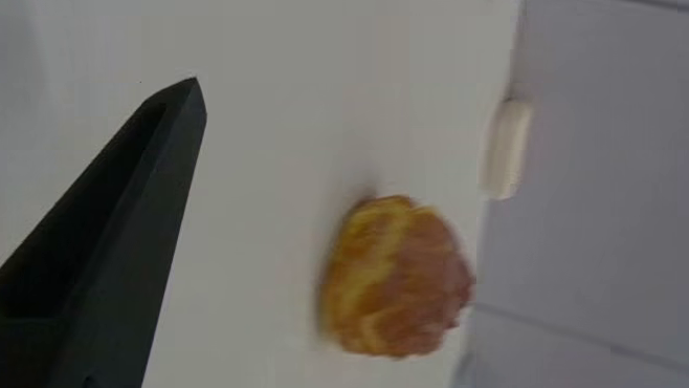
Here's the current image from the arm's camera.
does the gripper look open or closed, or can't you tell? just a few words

can't tell, only one finger shows

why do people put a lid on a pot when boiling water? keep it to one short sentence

a lid traps heat so the water boils faster.

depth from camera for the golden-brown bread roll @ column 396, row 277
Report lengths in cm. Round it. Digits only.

29

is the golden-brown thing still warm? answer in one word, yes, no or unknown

unknown

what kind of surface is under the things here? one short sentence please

it's a plain, pale, smooth surface.

